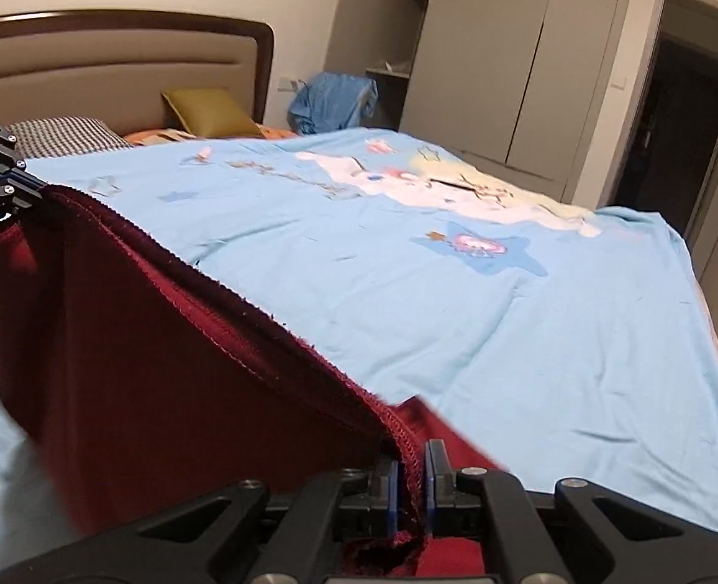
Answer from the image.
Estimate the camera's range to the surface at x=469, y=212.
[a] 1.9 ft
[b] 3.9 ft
b
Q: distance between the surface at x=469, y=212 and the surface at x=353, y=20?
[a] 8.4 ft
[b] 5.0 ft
a
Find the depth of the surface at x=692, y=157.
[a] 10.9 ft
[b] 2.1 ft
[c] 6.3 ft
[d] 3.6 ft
a
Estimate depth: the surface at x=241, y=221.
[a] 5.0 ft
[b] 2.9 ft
b
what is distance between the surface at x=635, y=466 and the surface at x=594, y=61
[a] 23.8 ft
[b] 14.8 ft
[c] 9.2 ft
c
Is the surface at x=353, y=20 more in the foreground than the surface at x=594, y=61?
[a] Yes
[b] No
b
